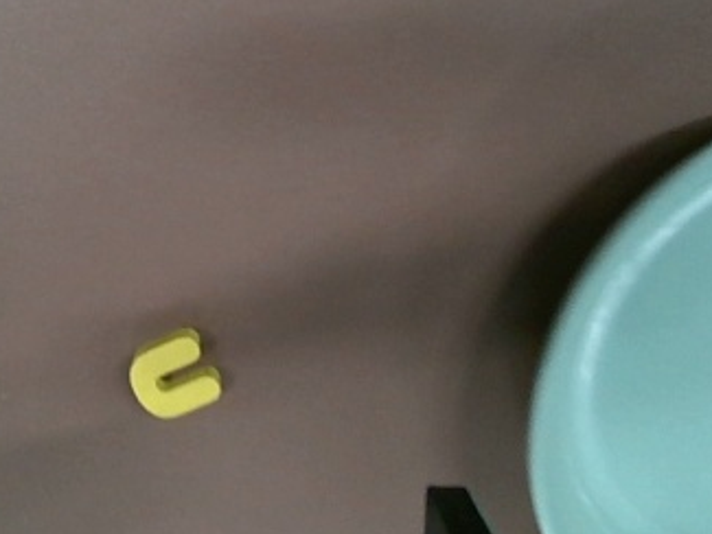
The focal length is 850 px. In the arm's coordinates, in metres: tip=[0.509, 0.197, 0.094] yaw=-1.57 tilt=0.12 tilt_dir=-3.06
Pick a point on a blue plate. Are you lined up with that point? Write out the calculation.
Blue plate: at (695, 324)
Going straight down, the gripper lands at: (197, 317)
Offset right in the image: about 0.153 m
Offset up in the image: about -0.004 m
Image right, in the arm's axes = (cos(yaw), sin(yaw)) = (cos(-1.57), sin(-1.57)) = (0.001, -1.000)
Image up, in the arm's axes = (-sin(yaw), cos(yaw)) = (1.000, 0.001)
Move = offset right * image right + offset up * image up = 0.153 * (0.001, -1.000) + (-0.004) * (1.000, 0.001) = (-0.004, -0.153) m
Goal = tip + move = (0.509, 0.197) + (-0.004, -0.153) = (0.505, 0.044) m
Distance to move = sqrt((-0.004)^2 + (-0.153)^2) = 0.153 m
Lined up (within 0.02 m)? 0.153 >= 0.02, so no
